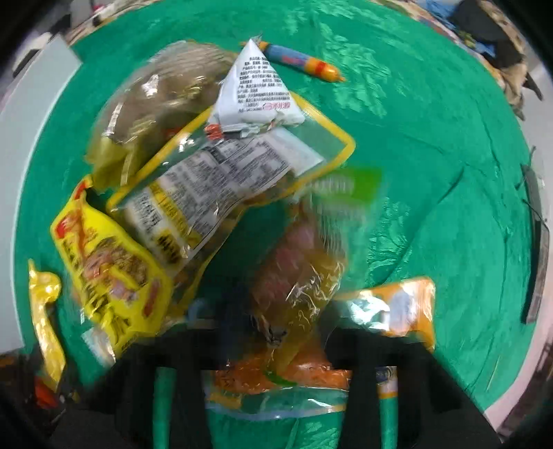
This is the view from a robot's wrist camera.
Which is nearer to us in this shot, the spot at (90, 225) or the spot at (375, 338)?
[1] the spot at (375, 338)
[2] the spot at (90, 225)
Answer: 1
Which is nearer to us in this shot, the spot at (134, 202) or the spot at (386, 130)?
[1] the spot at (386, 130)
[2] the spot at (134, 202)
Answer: 2
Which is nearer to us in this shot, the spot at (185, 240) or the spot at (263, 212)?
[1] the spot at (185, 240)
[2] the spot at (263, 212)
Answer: 1
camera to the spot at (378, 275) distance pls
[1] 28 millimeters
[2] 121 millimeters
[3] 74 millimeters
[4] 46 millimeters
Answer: 2
